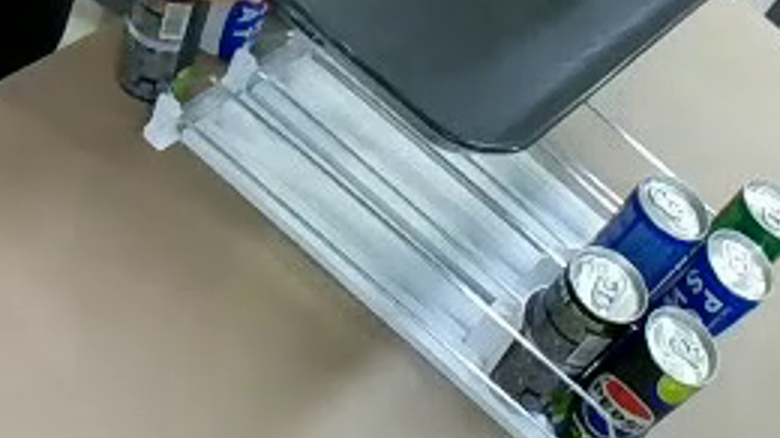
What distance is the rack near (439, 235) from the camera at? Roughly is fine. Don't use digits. seventy-five centimetres
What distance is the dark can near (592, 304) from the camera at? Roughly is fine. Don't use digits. sixty centimetres
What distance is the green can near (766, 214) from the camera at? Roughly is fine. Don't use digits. sixty-eight centimetres
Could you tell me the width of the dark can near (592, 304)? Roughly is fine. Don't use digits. five centimetres
